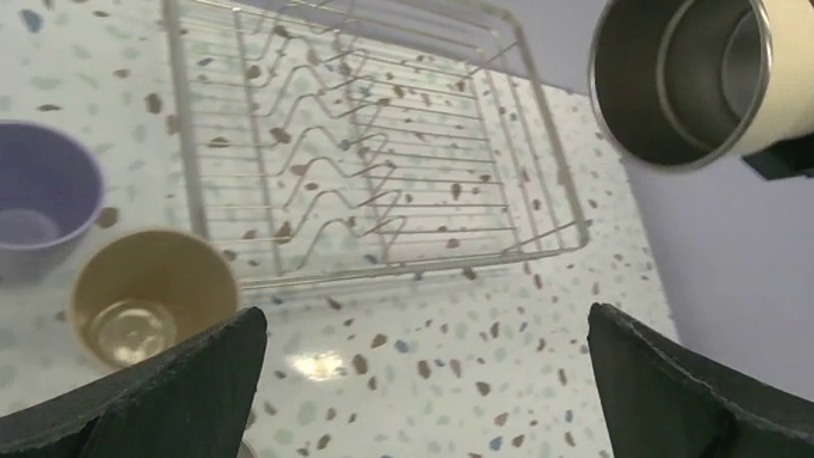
Q: To put the beige cup located at (155,288) at the lavender cup located at (51,177), which way in the frame must it move? Answer with up or down.
A: up
Q: If the gripper were moved 30 centimetres forward, would its fingertips pass beyond the lavender cup located at (51,177)? Write 1 for yes and 0 for no.
A: 1
Q: Right or left? Which way must the lavender cup located at (51,177) be moved for it to appear horizontally centred in the photo?
A: right
Q: Would a rightward motion of the gripper carry it toward the beige cup located at (155,288)? Write 1 for yes and 0 for no.
A: 0
